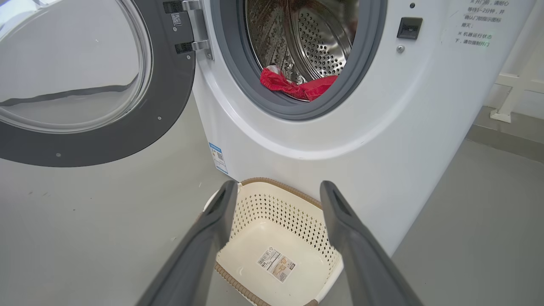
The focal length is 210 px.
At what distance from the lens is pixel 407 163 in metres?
0.300

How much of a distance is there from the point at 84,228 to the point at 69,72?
518 millimetres

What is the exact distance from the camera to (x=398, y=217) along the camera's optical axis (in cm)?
35.9

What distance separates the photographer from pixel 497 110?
0.877 metres

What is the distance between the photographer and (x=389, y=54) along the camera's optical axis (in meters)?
0.263

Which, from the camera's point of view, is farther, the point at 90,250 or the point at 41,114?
the point at 90,250

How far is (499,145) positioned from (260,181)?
1023 millimetres

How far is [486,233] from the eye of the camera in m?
0.550

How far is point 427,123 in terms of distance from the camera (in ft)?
0.845

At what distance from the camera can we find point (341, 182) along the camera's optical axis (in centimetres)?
40.4

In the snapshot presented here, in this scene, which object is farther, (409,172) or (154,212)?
(154,212)

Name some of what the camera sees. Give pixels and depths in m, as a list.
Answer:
- basket [293, 217]: 0.551 m

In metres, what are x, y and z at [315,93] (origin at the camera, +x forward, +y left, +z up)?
(0.429, -0.091, 0.160)

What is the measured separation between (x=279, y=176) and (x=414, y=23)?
0.383 meters

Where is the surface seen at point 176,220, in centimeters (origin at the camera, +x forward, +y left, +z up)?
(65.4, 29.8, -15.4)

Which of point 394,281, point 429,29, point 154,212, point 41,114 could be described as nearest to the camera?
point 394,281

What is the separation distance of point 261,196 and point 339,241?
0.498m

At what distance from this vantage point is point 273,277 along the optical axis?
0.497 m
